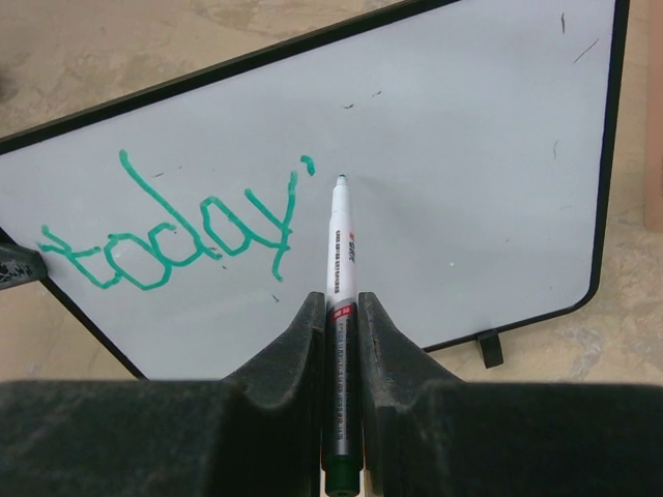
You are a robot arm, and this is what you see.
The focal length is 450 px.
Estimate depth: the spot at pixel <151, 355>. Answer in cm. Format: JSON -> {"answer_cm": 28.1}
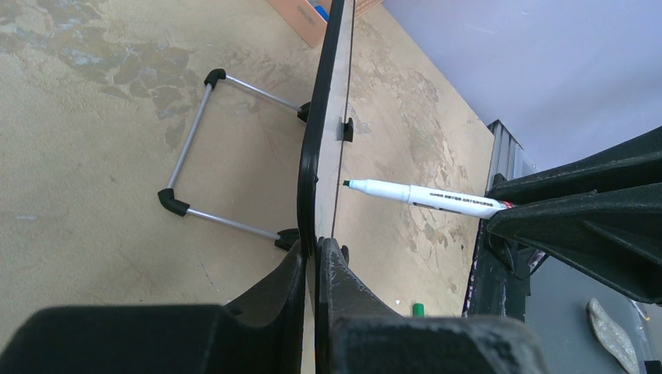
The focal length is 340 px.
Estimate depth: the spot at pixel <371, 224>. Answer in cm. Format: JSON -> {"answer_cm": 38.8}
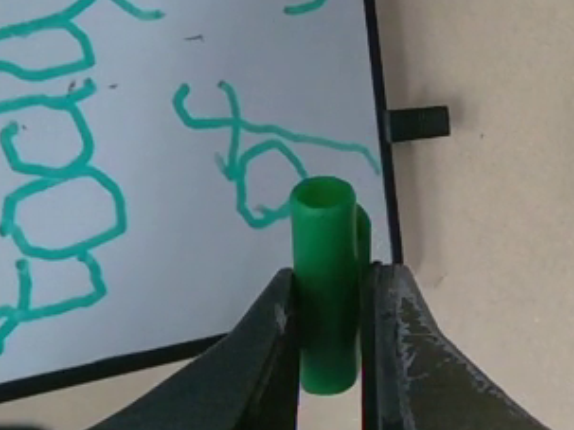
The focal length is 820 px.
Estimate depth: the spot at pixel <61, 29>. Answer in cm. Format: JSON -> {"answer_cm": 26.1}
